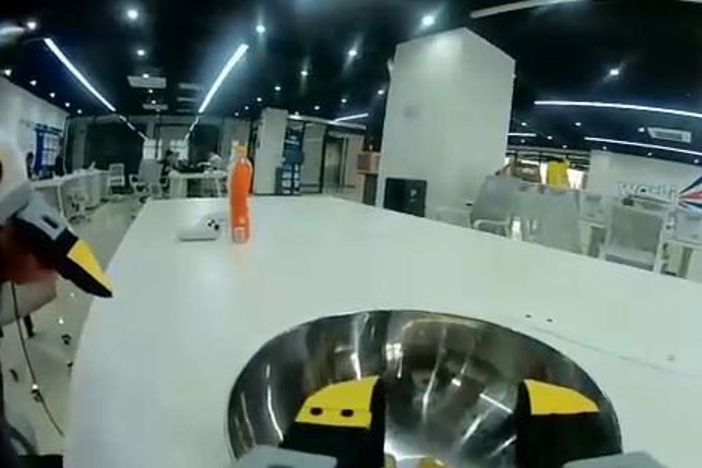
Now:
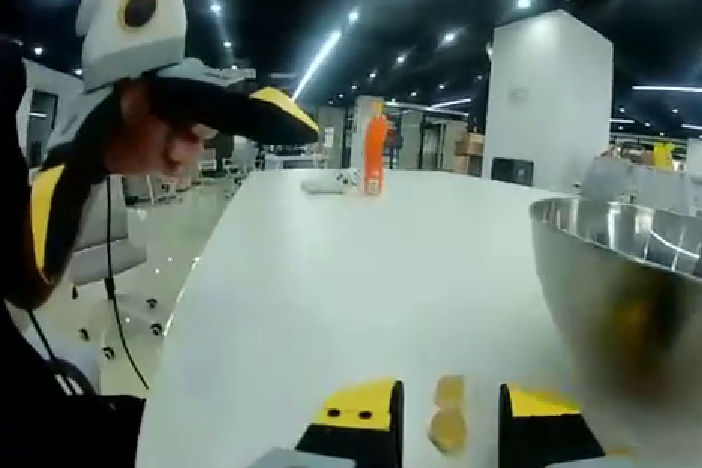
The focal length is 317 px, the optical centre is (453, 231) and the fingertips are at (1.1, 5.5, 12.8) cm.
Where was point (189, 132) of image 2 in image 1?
[45, 263]
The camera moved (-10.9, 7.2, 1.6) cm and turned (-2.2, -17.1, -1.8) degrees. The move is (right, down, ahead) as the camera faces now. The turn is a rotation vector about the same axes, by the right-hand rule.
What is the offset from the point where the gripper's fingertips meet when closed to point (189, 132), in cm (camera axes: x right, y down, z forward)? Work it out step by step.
In image 1: (45, 263)
Lens distortion: too large to triangulate
Estimated depth ~ 15.0 cm
Right of the camera ~ -17.8 cm
Down from the camera ~ -6.7 cm
Offset = (right, down, depth) - fingertips = (-17.8, -6.7, 15.0) - (1.1, 5.5, 12.8) = (-18.9, -12.2, 2.2) cm
Between the fingers? no
